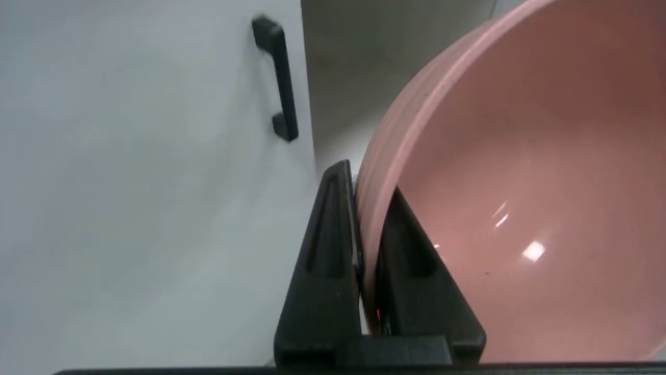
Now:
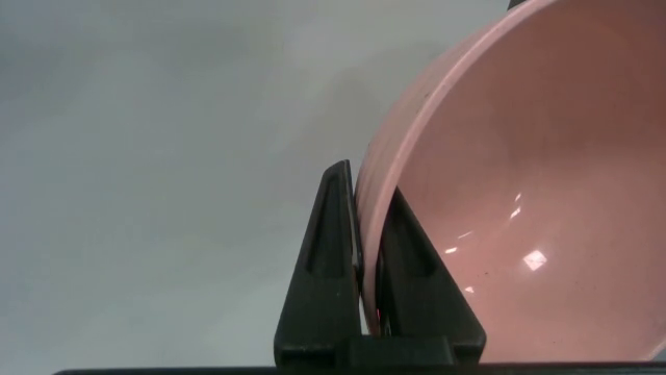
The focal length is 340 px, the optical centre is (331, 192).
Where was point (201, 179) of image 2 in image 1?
[45, 180]
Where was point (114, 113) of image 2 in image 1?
out of view
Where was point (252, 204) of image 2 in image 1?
[113, 191]
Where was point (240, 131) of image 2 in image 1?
[66, 129]
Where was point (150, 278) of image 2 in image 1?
[35, 281]
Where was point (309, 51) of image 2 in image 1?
[102, 44]
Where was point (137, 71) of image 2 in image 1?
out of view
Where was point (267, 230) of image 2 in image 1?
[143, 211]
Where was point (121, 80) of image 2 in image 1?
out of view
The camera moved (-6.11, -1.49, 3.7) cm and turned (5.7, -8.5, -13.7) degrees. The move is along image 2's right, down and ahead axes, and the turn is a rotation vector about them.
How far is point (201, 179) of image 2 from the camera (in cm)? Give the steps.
Same point in image 1: (45, 180)
Lens distortion: small
Corrected for the turn = (45, 180) rotated by (-5.7, 8.5, 13.7) degrees = (129, 158)
Disparity in x = 129 − 201 = -72 px
Pixels from centre = 129 − 331 = -202 px
Depth = (focal length × move right − pixels from centre × move ahead) ÷ disparity = (340 × (-6.11) − (-202) × 3.7) ÷ (-72) = (-2077.4 − (-747.4)) ÷ (-72) = -1330 ÷ (-72) = 18.5 cm
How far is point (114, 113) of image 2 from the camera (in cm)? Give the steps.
Same point in image 1: out of view, so can't triangulate
Estimated depth ≈ 13.5 cm
